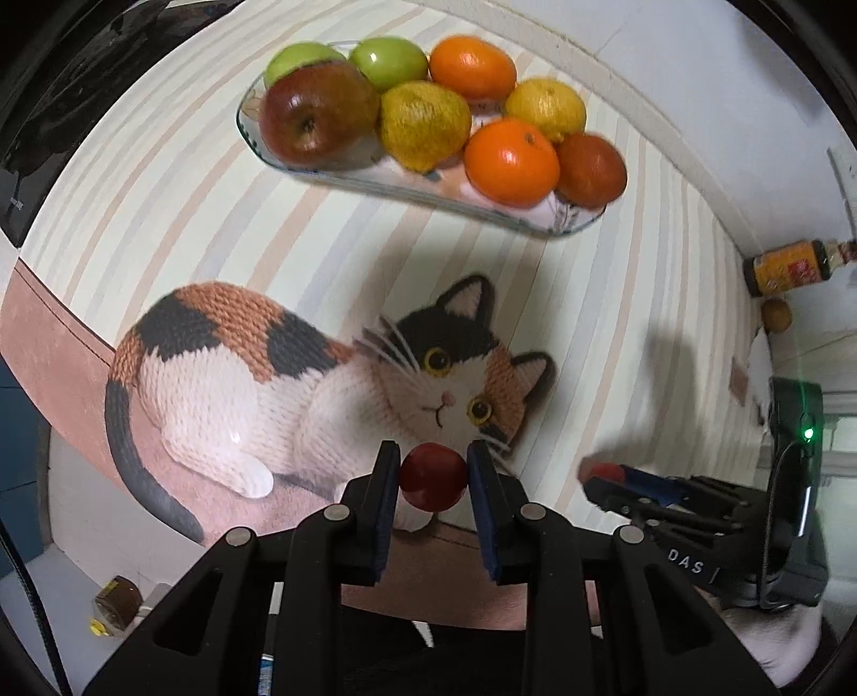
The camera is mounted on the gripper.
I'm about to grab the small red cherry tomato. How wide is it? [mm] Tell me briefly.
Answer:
About 24 mm, judging by the image.
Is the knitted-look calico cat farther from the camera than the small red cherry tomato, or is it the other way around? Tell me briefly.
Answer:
I think the knitted-look calico cat.
